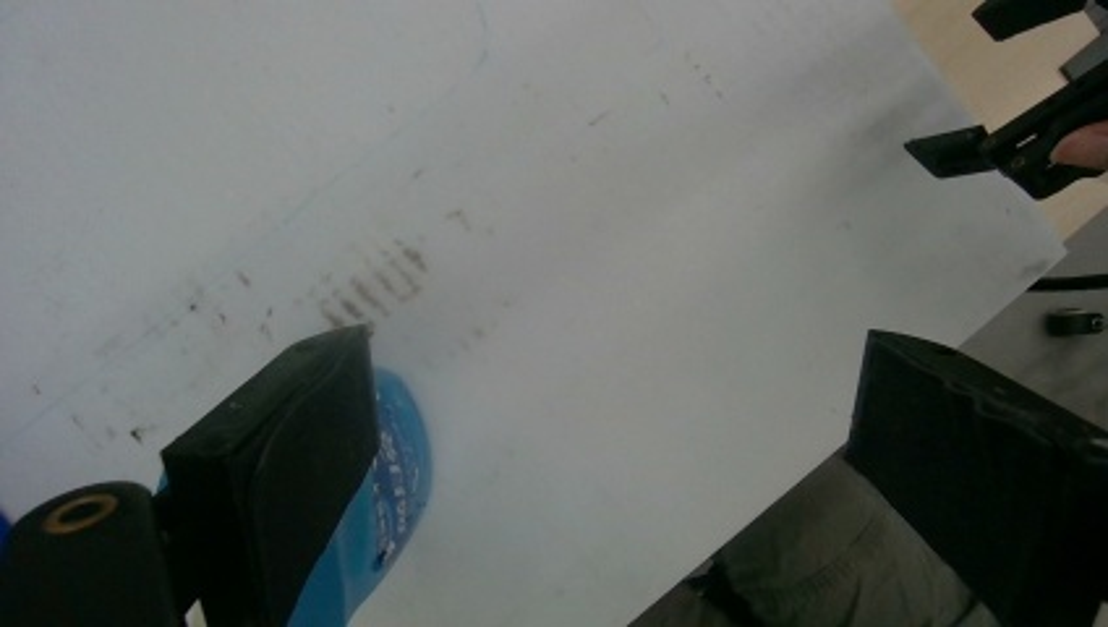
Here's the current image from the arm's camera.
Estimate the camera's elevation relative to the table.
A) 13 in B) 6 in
A)
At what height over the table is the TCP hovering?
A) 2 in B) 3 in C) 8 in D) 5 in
C)
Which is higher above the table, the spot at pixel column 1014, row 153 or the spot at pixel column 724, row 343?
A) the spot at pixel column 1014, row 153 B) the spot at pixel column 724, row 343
A)
